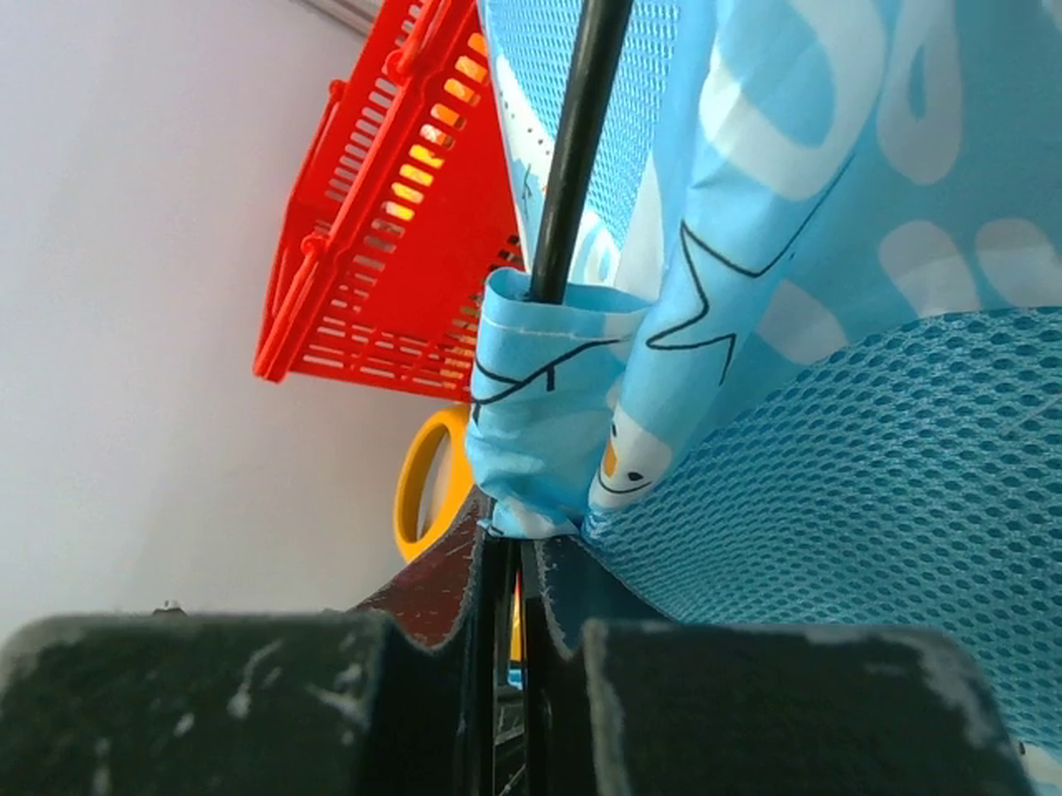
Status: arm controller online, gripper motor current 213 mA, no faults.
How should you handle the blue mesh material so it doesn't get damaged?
Grip gently and avoid snagging the mesh.
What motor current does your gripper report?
213 mA
Looking at the picture, what's the actual width of the fabric pole pocket at (x=541, y=407)? (Unit: centimeters) Leave out the unit.
2.3
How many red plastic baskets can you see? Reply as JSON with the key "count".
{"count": 1}
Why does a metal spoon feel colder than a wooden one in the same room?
Metal conducts heat away from your hand faster than wood does.
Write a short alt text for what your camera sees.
A gripper close to light blue printed fabric and mesh with a black rod, with a red basket behind.
